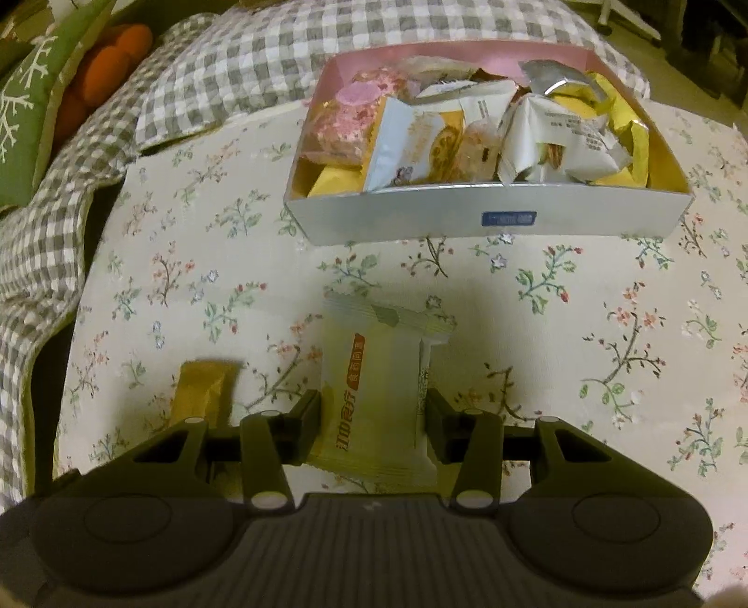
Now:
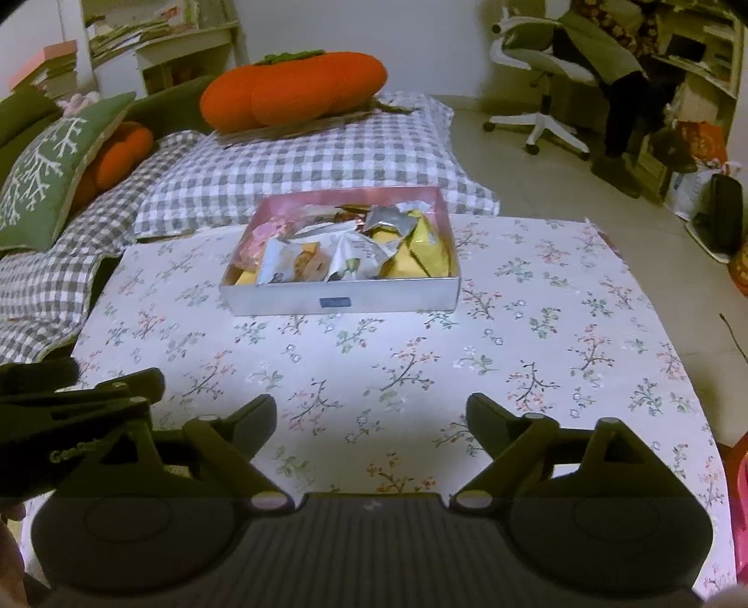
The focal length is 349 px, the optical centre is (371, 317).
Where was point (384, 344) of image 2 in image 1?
[594, 295]
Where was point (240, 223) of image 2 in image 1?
[292, 100]
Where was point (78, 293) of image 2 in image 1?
[67, 250]
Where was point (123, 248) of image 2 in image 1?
[123, 169]
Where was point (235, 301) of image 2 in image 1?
[314, 221]
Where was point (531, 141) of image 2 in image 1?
[603, 20]
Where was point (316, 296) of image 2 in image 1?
[479, 208]
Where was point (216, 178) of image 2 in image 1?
[246, 45]
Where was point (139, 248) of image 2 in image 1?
[145, 163]
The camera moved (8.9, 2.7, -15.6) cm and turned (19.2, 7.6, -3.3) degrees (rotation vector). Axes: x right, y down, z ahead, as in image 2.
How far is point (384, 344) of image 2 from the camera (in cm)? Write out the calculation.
Match in image 1: (594, 295)
Lens distortion: too large to triangulate
Depth by eye ~ 33.4 cm
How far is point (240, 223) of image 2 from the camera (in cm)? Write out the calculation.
Match in image 1: (292, 100)
Lens distortion: too large to triangulate
Depth by eye ~ 50.1 cm
